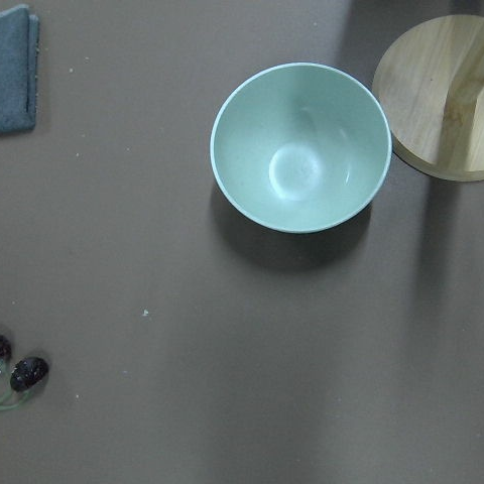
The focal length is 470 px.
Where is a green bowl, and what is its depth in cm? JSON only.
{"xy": [300, 140], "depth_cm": 39.2}
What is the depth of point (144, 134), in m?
0.415
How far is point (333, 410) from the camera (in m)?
0.357
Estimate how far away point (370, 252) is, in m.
0.380
